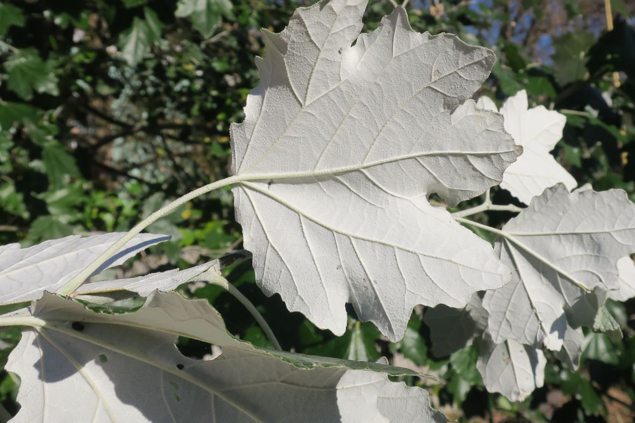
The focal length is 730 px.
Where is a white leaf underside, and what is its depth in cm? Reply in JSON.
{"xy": [182, 383], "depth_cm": 15.5}
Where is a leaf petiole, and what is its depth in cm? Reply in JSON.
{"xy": [143, 227], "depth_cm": 17.1}
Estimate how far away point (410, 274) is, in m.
0.166
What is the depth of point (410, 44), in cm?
16.4
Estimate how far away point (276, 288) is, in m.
0.170
